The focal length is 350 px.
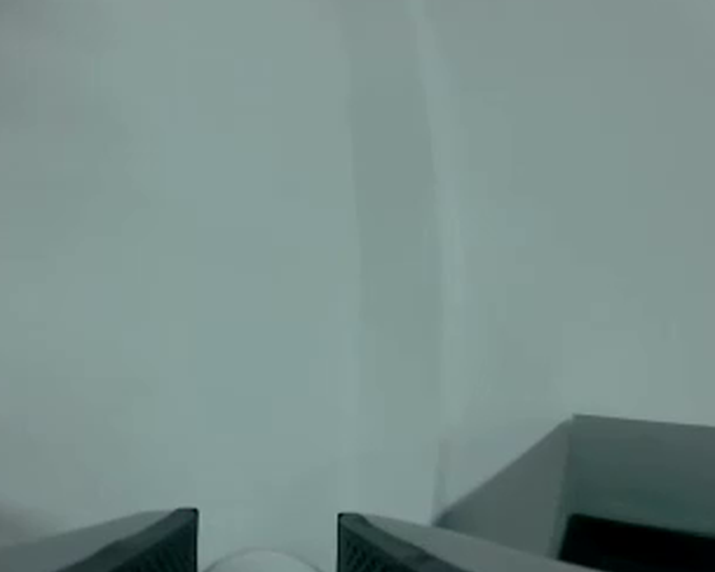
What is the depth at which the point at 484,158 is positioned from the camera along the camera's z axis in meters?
0.555

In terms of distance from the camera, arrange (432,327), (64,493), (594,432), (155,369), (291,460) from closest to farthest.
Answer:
(64,493) < (155,369) < (594,432) < (291,460) < (432,327)

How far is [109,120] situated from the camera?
283 millimetres

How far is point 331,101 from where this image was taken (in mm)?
602

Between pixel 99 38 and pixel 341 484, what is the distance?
2.270 ft

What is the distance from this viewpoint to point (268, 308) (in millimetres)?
438

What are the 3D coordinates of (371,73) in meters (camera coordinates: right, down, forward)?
(0.038, -0.390, 0.630)

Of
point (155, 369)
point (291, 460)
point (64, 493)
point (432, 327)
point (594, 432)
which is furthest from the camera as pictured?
point (432, 327)

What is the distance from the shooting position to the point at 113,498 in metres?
0.240

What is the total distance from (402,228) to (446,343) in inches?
7.39

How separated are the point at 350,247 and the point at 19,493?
1.787ft

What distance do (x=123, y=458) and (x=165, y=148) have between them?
324mm

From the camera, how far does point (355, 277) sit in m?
0.594

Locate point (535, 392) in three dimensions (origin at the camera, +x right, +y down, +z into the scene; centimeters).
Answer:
(25.6, 14.1, 47.9)

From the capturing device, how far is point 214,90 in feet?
1.303

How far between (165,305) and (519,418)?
490 mm

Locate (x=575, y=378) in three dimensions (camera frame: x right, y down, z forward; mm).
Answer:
(301, 114, 455)

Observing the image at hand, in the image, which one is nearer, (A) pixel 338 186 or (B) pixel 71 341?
(B) pixel 71 341

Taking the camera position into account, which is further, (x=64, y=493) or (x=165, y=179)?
(x=165, y=179)

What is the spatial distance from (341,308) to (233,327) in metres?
0.209

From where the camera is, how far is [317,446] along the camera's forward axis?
49.1 cm

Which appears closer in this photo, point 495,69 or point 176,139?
point 176,139

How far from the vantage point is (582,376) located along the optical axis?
1.475 ft
